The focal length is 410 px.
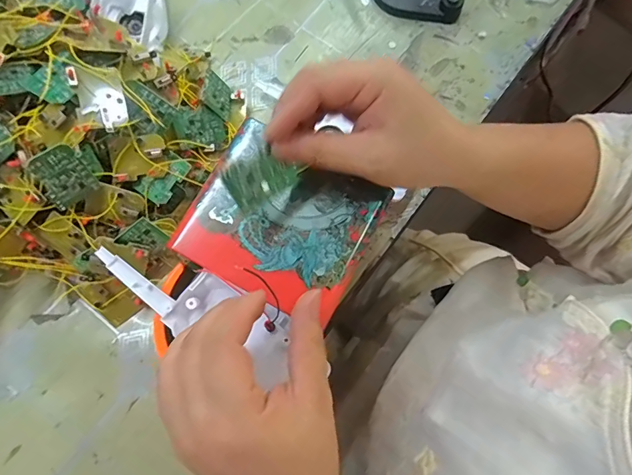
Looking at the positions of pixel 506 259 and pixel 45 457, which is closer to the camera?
pixel 45 457

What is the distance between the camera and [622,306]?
23.9 cm

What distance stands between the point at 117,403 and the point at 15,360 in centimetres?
9.4

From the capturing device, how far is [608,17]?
3.456 feet

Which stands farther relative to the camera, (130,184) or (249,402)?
(130,184)

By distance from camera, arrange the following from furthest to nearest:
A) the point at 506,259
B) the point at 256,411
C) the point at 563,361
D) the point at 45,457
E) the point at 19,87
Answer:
the point at 506,259 > the point at 45,457 > the point at 19,87 > the point at 563,361 > the point at 256,411

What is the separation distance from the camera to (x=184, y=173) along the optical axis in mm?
332

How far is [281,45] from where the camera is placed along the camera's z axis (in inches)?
15.84

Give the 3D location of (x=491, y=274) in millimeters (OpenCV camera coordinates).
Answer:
(164, 35, 380)

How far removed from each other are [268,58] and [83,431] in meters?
0.37

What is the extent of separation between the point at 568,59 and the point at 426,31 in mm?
843

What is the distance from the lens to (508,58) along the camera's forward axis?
1.312ft

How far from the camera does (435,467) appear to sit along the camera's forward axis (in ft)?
0.87

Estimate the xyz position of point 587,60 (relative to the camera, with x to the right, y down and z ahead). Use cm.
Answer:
(67.9, -44.2, 101.7)

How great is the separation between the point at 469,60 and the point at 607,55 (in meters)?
0.90

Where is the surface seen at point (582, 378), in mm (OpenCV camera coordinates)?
(146, 77, 223)

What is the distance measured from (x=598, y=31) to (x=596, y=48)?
0.171 feet

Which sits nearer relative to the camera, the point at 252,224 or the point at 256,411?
the point at 256,411

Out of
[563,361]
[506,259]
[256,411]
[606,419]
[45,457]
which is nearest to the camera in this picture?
[256,411]

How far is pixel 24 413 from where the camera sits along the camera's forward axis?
1.085 feet

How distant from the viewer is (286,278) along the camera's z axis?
0.859 feet

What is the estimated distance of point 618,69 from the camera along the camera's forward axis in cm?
103.2

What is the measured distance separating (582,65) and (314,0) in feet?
3.04
